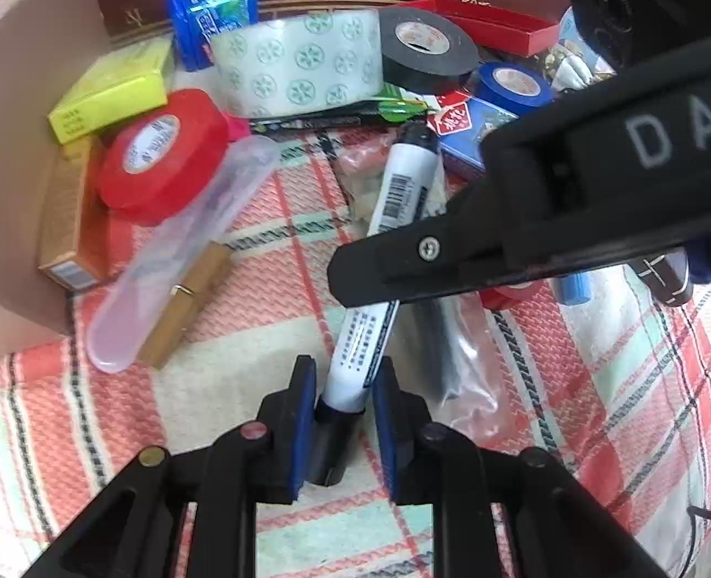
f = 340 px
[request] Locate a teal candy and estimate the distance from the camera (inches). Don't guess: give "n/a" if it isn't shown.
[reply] n/a
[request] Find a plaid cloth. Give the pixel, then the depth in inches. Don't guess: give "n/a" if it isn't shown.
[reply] 70,417, 4.0 inches
